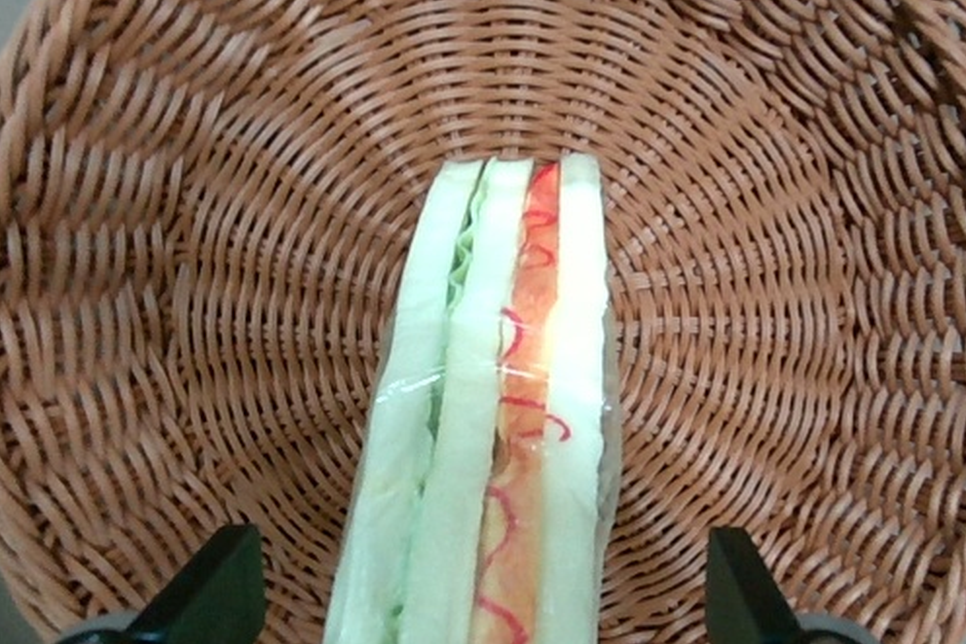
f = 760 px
Question: How far should I advance the hand so its fingertips are level with the reddish-brown wicker bowl near (854, 209)? Tell me briefly.
Answer: Approx. 8.5 cm.

Question: how far is the hand from the sandwich near (493, 481) at the finger tips
Answer in a sentence.
Answer: It's 1.9 cm.

Question: Should the gripper go up or down in the onboard camera view so it's aimed squarely at the reddish-brown wicker bowl near (854, 209)? Answer in a sentence.
Answer: Camera frame says up.

Question: Tell me the sideways offset of the reddish-brown wicker bowl near (854, 209) relative to the end effector. Tell me briefly.
Answer: Just about 10.9 cm right.

